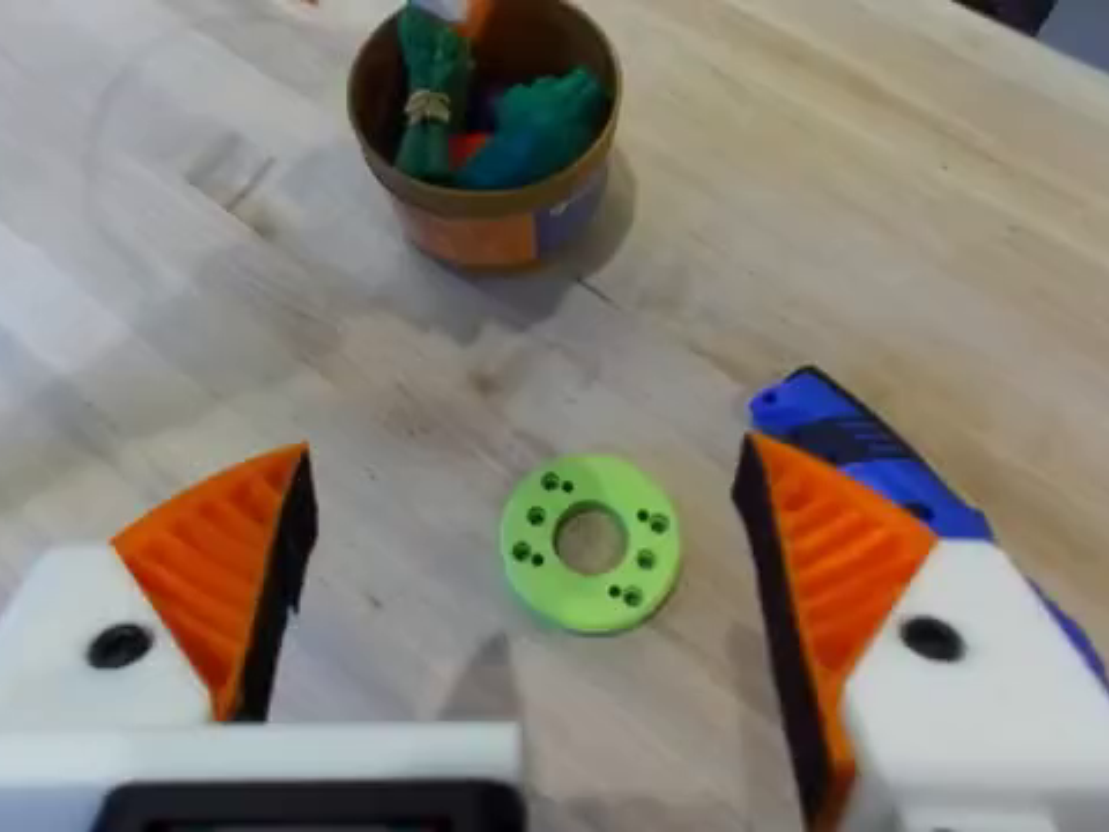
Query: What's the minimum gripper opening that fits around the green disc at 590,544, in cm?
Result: 8.8 cm
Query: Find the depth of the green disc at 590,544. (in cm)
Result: 43.2 cm
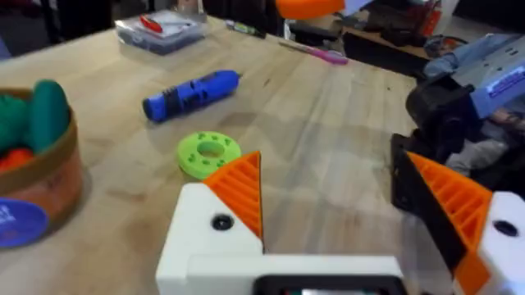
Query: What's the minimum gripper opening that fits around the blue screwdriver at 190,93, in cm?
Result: 4.9 cm
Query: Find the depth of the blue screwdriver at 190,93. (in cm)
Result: 50.3 cm
